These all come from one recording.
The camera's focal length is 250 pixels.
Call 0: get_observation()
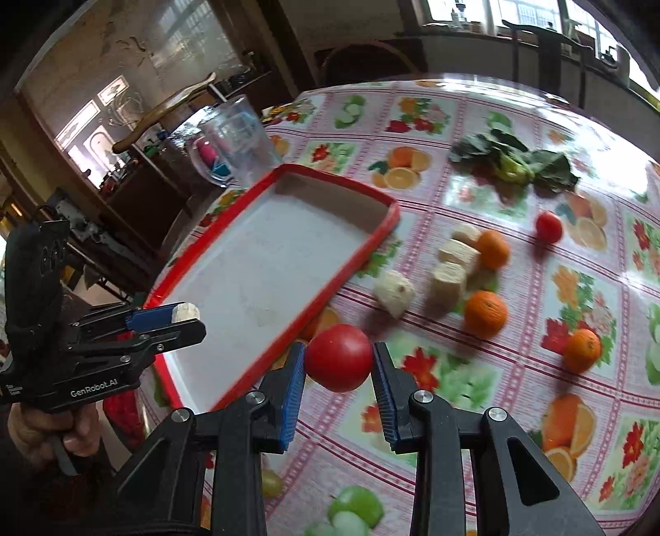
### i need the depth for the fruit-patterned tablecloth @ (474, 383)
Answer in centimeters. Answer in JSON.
{"answer_cm": 16.0}

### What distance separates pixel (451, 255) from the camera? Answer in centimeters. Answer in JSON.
{"answer_cm": 19.0}

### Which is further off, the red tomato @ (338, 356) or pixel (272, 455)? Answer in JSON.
{"answer": "pixel (272, 455)"}

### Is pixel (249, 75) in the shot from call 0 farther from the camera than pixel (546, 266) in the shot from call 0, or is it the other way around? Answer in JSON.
{"answer": "pixel (249, 75) in the shot from call 0"}

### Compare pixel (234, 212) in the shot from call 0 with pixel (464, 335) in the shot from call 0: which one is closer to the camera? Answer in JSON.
{"answer": "pixel (464, 335) in the shot from call 0"}

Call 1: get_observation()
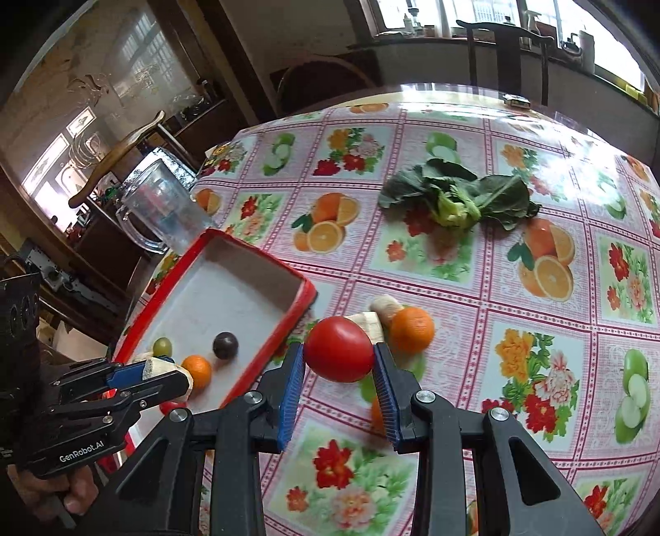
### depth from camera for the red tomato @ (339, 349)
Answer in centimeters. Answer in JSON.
{"answer_cm": 10.8}

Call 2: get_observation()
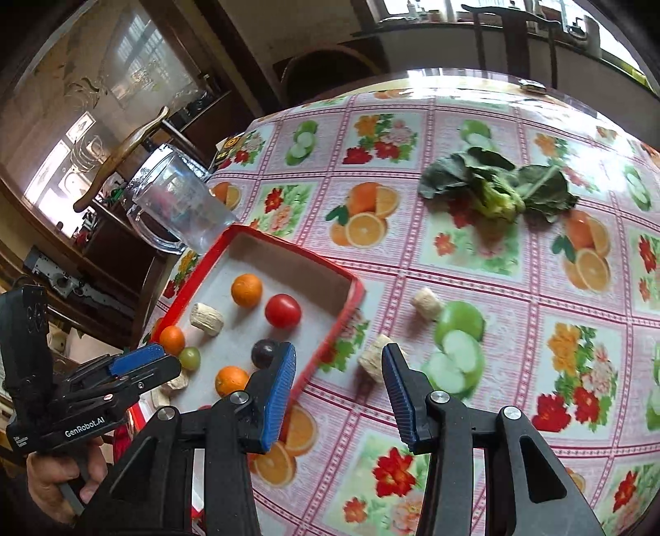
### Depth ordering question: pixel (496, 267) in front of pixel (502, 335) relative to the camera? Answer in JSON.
{"answer": false}

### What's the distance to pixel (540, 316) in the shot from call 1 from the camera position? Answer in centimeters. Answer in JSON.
{"answer_cm": 16.7}

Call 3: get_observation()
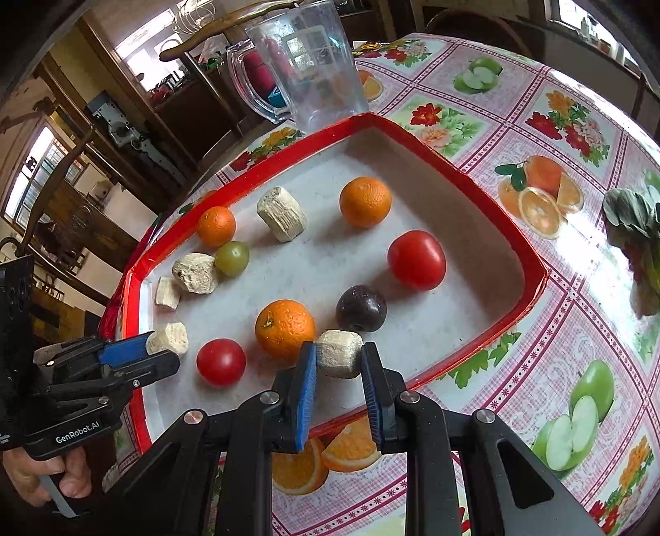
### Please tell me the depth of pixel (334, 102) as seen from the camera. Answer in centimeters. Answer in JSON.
{"answer_cm": 18.7}

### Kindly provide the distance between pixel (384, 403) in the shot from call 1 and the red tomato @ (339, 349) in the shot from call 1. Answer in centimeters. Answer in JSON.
{"answer_cm": 3.2}

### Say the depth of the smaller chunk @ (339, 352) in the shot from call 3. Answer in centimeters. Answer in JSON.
{"answer_cm": 11.8}

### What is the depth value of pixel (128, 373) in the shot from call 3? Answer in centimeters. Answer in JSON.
{"answer_cm": 11.1}

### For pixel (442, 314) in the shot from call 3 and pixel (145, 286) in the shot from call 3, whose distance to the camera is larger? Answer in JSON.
{"answer": "pixel (145, 286) in the shot from call 3"}

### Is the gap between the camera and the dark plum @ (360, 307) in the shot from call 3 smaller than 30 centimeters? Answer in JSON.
{"answer": true}

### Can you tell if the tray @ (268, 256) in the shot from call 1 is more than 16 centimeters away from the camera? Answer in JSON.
{"answer": true}

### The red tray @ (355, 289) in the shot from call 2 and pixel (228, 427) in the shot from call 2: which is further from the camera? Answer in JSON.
{"answer": "red tray @ (355, 289) in the shot from call 2"}

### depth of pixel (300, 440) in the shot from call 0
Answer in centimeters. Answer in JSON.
{"answer_cm": 17.6}

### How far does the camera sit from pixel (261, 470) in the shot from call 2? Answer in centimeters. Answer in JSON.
{"answer_cm": 17.7}

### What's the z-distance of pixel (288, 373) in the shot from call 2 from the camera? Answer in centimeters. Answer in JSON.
{"answer_cm": 10.4}

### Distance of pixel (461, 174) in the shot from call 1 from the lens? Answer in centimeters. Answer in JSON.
{"answer_cm": 24.2}

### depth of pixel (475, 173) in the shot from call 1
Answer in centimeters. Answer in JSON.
{"answer_cm": 24.6}

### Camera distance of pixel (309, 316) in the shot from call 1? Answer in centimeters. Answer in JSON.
{"answer_cm": 23.7}

